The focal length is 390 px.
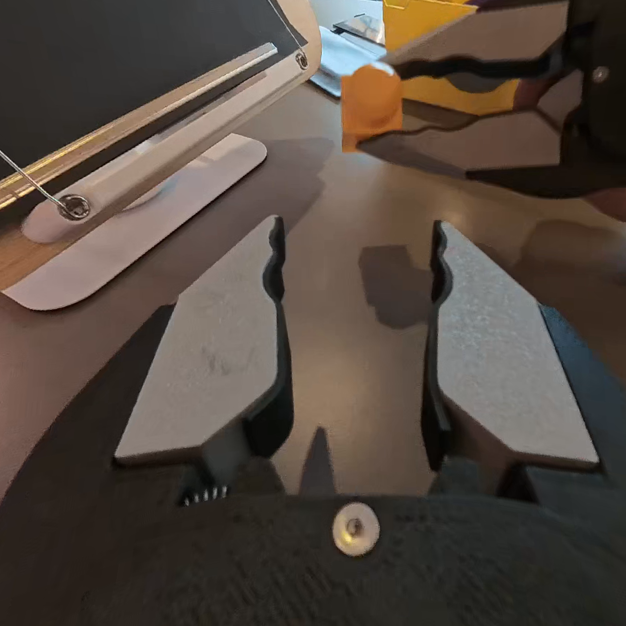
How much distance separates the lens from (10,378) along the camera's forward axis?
0.243m

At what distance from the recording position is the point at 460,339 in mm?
81

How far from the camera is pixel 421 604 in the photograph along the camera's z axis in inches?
1.88

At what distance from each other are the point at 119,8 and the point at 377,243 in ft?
0.661

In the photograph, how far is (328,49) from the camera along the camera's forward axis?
47.9cm

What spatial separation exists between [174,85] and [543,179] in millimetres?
206

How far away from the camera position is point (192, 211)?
31.0 centimetres

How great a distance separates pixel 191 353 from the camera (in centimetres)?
8.5

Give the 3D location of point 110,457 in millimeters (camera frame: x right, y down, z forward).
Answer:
(-31, 22, 70)

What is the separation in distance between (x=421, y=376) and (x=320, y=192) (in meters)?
0.178

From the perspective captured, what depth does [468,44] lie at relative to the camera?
159mm

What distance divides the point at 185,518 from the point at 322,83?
479mm

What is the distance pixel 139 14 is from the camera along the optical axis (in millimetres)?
206

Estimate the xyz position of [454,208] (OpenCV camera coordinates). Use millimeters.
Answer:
(114, -84, 289)

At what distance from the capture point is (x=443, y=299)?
93 millimetres

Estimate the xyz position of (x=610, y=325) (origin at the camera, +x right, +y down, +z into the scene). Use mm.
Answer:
(178, 7, 216)

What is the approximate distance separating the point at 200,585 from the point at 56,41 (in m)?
0.232
